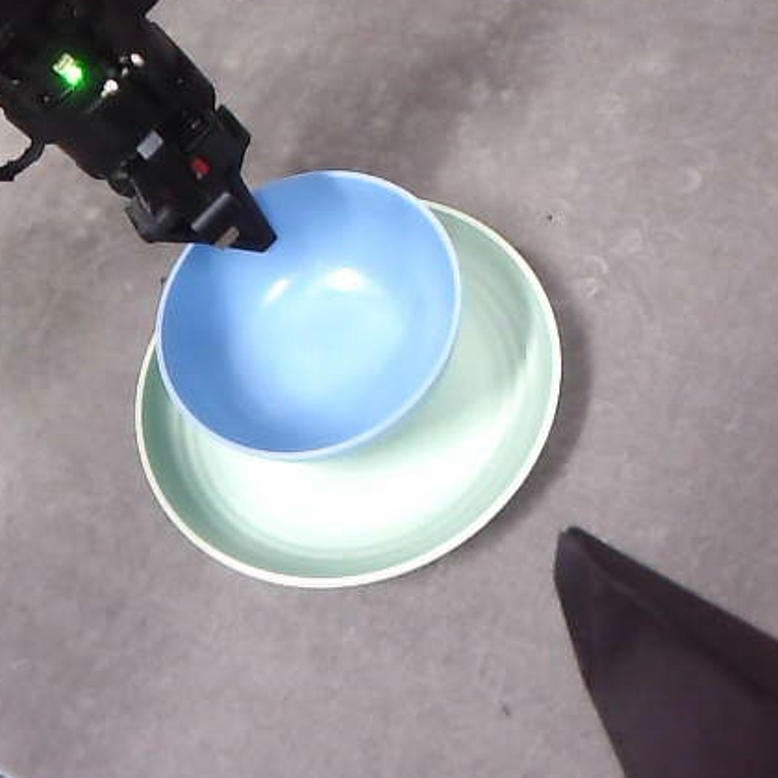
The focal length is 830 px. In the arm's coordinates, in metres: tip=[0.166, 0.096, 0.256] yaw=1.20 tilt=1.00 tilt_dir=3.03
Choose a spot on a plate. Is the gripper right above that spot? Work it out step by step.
Plate: pixel (495, 425)
Spot straight below the gripper: (502, 770)
Gap right in the image ≈ 0.018 m
Gap up in the image ≈ 0.138 m
Image right, in the arm's axes = (cos(yaw), sin(yaw)) = (cos(1.20), sin(1.20)) = (0.362, 0.932)
Image up, in the arm's axes = (-sin(yaw), cos(yaw)) = (-0.932, 0.362)
Move = gap right × image right + gap up × image up = 0.018 × (0.362, 0.932) + 0.138 × (-0.932, 0.362) = (-0.122, 0.067) m
New position = tip + move = (0.166, 0.096) + (-0.122, 0.067) = (0.044, 0.163) m
Length of the move = √((-0.122)² + 0.067²) = 0.139 m
Lined up (within 0.02 m)? 0.139 ≥ 0.02, so no
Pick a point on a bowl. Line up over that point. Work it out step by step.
Bowl: pixel (310, 312)
Spot straight below the gripper: (502, 770)
Gap right in the image ≈ -0.060 m
Gap up in the image ≈ 0.203 m
Image right, in the arm's axes = (cos(yaw), sin(yaw)) = (cos(1.20), sin(1.20)) = (0.362, 0.932)
Image up, in the arm's axes = (-sin(yaw), cos(yaw)) = (-0.932, 0.362)
Move = gap right × image right + gap up × image up = -0.060 × (0.362, 0.932) + 0.203 × (-0.932, 0.362) = (-0.211, 0.018) m
New position = tip + move = (0.166, 0.096) + (-0.211, 0.018) = (-0.045, 0.114) m
Length of the move = √((-0.211)² + 0.018²) = 0.212 m
Lined up to begin with (within 0.02 m)? 0.212 ≥ 0.02, so no
